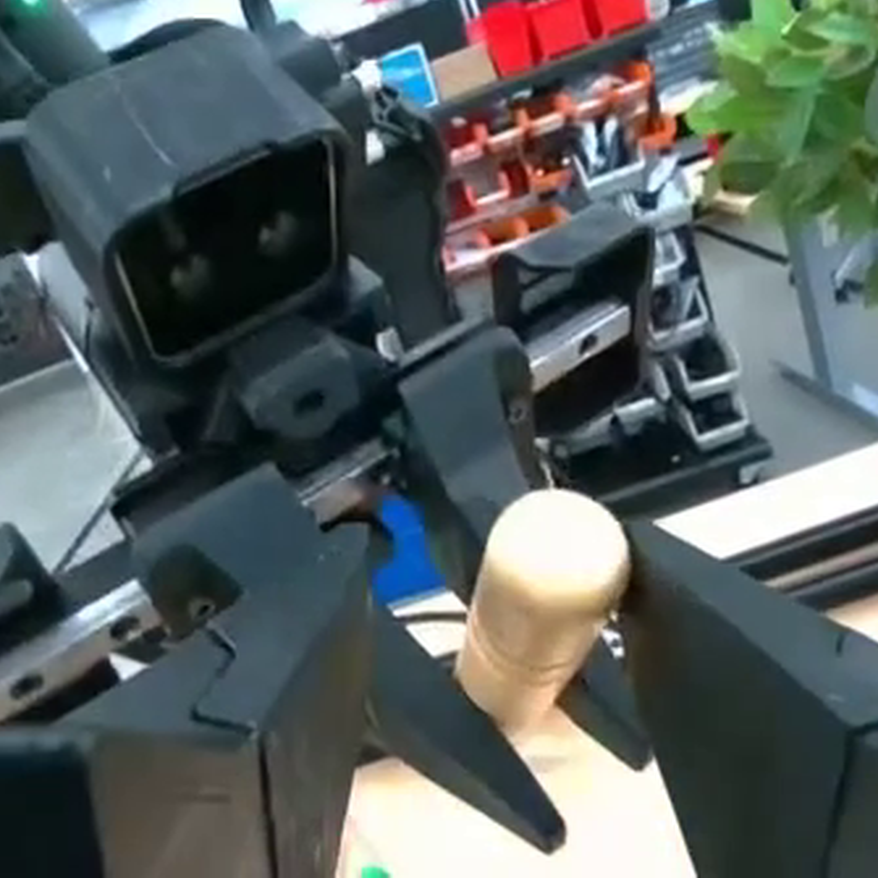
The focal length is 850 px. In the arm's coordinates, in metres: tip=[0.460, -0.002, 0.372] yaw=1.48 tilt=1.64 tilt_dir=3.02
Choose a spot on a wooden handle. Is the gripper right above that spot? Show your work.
Wooden handle: pixel (556, 554)
Where the gripper would land: (514, 618)
Offset right in the image ≈ 0.008 m
Offset up in the image ≈ -0.010 m, after correcting for the viewing angle (in raw pixels, the point is above the landing spot)
Image right, in the arm's axes = (cos(yaw), sin(yaw)) = (cos(1.48), sin(1.48)) = (0.091, 0.996)
Image up, in the arm's axes = (-sin(yaw), cos(yaw)) = (-0.996, 0.091)
Move = offset right * image right + offset up * image up = 0.008 * (0.091, 0.996) + (-0.010) * (-0.996, 0.091) = (0.011, 0.007) m
Target = tip + move = (0.460, -0.002) + (0.011, 0.007) = (0.471, 0.005) m
Length of the move = sqrt(0.011^2 + 0.007^2) = 0.013 m
Lined up (within 0.02 m)? 0.013 < 0.02, so yes
